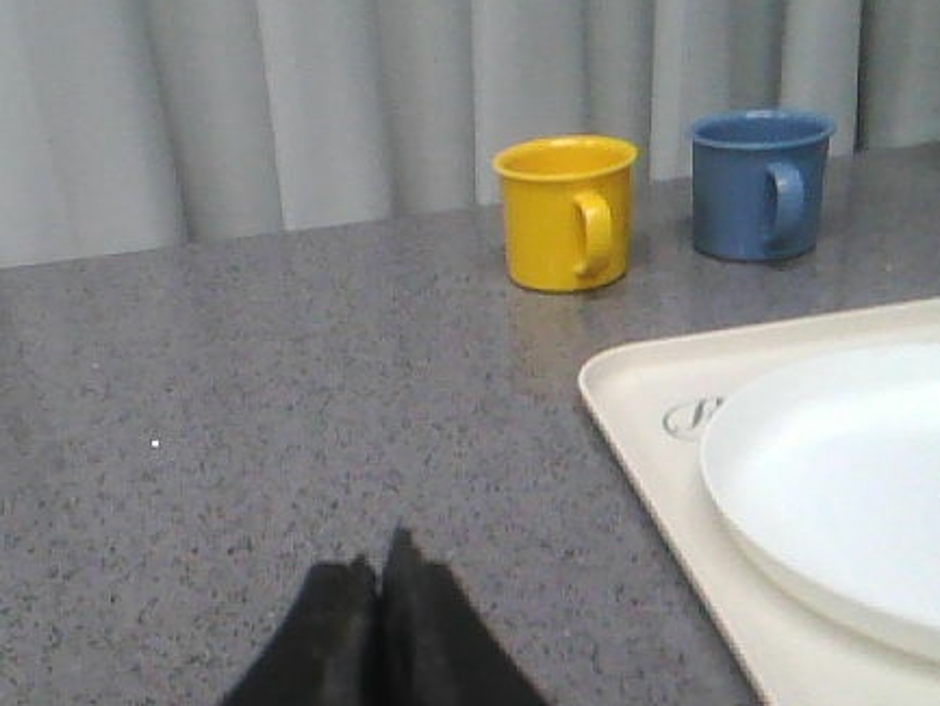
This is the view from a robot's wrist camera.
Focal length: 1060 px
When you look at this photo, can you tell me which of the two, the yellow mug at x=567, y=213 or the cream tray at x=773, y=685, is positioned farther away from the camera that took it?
yellow mug
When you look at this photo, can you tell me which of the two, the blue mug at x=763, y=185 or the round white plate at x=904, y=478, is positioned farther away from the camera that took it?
blue mug
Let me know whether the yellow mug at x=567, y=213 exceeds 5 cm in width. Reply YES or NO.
YES
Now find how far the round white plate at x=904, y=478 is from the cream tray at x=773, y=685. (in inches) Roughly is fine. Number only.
5
